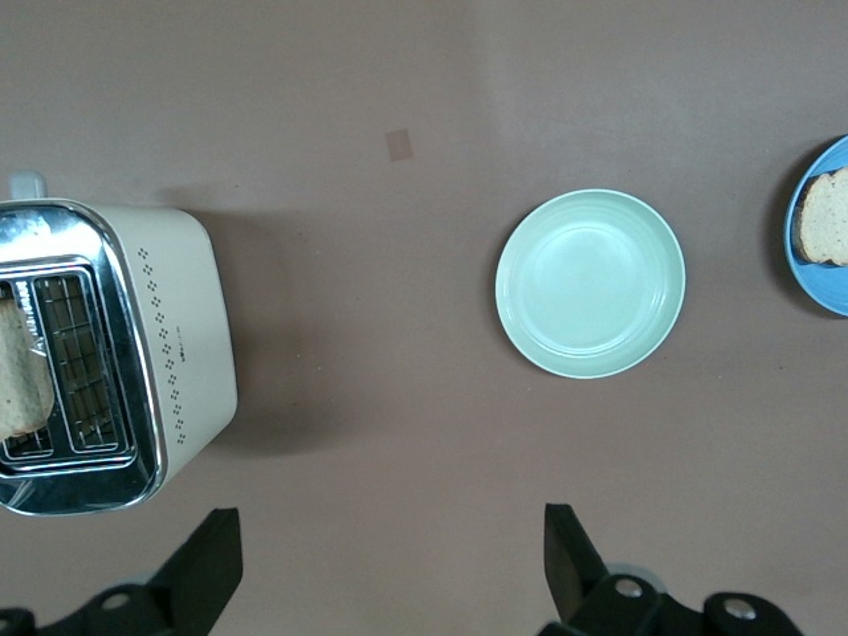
**Question:** Is the part of the blue plate at (823, 281) lost if only the right half of the frame is kept? Format: JSON
**Answer:** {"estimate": "no"}

**Question:** Would the toaster be on the right or left hand side of a person facing the camera head-on? Format: JSON
**Answer:** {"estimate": "right"}

**Question:** Which way should the gripper drift, left or right, to bump into the mint-green plate at (590, 284)? Format: JSON
**Answer:** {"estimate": "right"}

